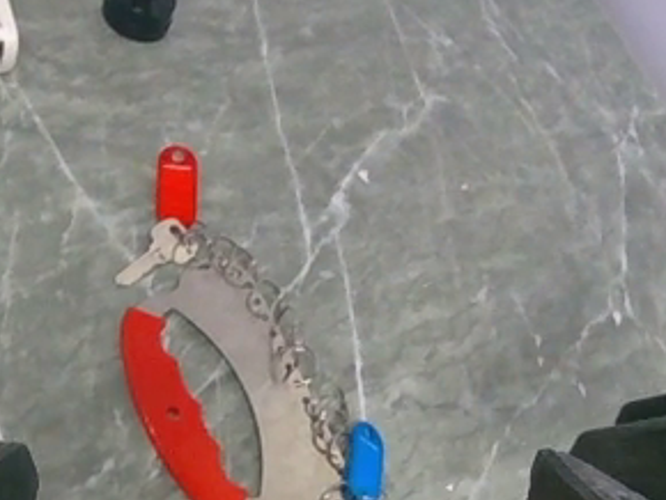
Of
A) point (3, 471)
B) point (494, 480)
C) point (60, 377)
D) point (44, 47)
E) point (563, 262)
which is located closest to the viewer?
point (3, 471)

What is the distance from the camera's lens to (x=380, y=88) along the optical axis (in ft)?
2.056

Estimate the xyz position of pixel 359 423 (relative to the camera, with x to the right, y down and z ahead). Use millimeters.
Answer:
(14, 91, 463)

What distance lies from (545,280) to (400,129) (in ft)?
0.453

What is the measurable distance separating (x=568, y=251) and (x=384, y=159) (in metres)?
0.142

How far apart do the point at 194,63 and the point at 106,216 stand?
0.449ft

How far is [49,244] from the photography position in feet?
1.462

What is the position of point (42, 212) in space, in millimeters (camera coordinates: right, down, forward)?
(-146, -19, 454)

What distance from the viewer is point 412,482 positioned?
0.457m

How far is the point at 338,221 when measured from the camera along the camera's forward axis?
54.0cm

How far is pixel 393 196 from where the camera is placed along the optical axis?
57.2 cm

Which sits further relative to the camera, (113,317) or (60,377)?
(113,317)

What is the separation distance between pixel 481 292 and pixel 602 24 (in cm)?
36.3

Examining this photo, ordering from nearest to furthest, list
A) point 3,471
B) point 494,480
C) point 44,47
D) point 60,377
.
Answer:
point 3,471 → point 60,377 → point 494,480 → point 44,47

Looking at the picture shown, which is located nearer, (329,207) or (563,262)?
(329,207)

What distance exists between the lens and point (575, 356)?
563 millimetres

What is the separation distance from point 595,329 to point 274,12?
298mm

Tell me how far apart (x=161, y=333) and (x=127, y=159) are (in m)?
0.110

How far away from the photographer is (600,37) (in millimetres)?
794

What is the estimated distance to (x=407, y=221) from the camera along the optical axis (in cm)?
56.4

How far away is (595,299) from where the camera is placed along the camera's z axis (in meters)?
0.601

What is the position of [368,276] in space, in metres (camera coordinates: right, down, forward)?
(0.021, 0.016, 0.526)

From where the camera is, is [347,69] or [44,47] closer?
[44,47]
